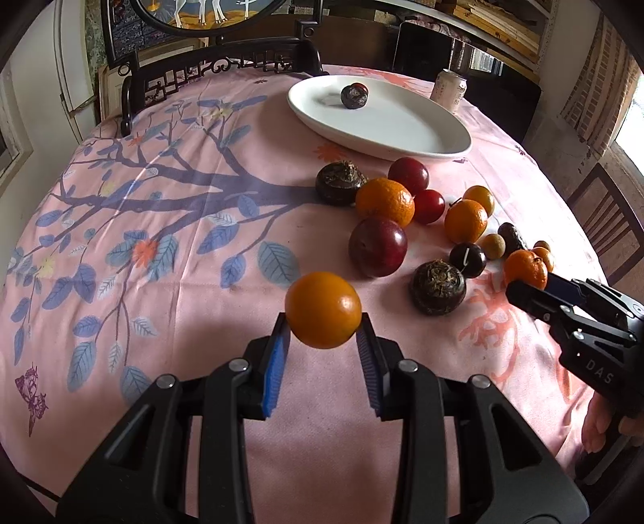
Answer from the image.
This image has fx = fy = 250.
Question: Estimate depth: the orange located at (323, 309). Report lengths in mm.
Answer: 100 millimeters

Question: For the log: distance between point (364, 112) and point (426, 342) (mm)?
Answer: 313 millimeters

Question: Need to know how much deeper the pink cloth located at (161, 343) is than point (305, 308). Report lengths in mm.
Answer: 23 millimeters

Question: Any idea how far the pink cloth located at (161, 343) is from the orange located at (323, 309) (mm)?
Answer: 109 millimeters

Question: Point (205, 312) is less than 300 millimeters from camera, true?
Answer: Yes

Question: What is the depth value of point (382, 382) (mm)?
Answer: 72 millimeters

